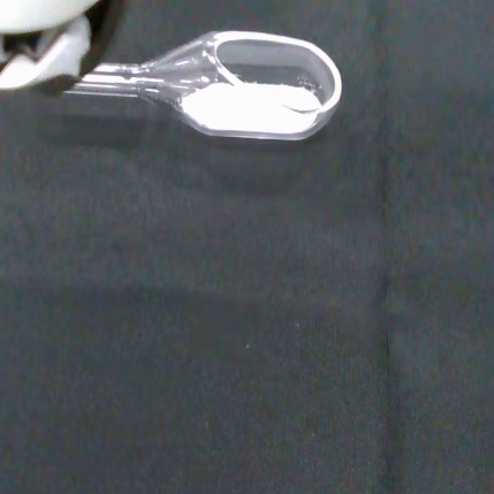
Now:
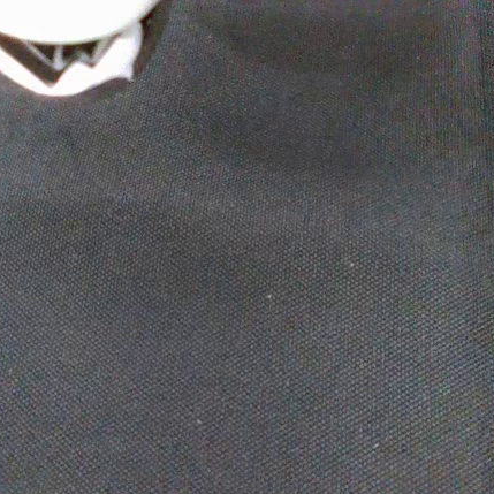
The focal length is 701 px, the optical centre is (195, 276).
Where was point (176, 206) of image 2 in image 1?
[186, 288]
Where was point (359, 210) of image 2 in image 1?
[303, 287]
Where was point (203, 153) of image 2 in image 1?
[202, 252]
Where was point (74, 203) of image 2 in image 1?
[120, 288]
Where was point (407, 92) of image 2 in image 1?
[333, 207]
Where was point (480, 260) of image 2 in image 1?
[378, 317]
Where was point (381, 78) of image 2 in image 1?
[317, 198]
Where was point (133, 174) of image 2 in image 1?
[157, 267]
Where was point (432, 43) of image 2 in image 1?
[350, 172]
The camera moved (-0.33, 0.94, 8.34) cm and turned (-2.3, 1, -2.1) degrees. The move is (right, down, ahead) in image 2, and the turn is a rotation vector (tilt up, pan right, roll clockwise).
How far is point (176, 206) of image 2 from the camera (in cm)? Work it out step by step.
Match in image 1: (186, 288)
Lens distortion: small
Corrected for the turn = (186, 288) rotated by (2.3, -1, 2.1) degrees = (174, 259)
Parallax in y = 259 - 206 = 53 px
Pixels from centre = 259 - 276 = -17 px
Depth = (focal length × move down - pixels from centre × move ahead) / parallax = (701 × 0.94 - (-17) × 8.34) / 53 = (658.94 - (-141.78)) / 53 = 800.72 / 53 = 15.1 cm
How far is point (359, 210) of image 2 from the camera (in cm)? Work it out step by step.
Match in image 1: (303, 287)
Lens distortion: small
Corrected for the turn = (303, 287) rotated by (2.3, -1, 2.1) degrees = (291, 263)
Parallax in x = 291 - 359 = -68 px
Pixels from centre = 291 - 195 = 96 px
Depth = (focal length × move right - pixels from centre × move ahead) / parallax = (701 × (-0.33) - 96 × 8.34) / (-68) = (-231.33 - 800.64) / (-68) = -1031.97 / (-68) = 15.2 cm
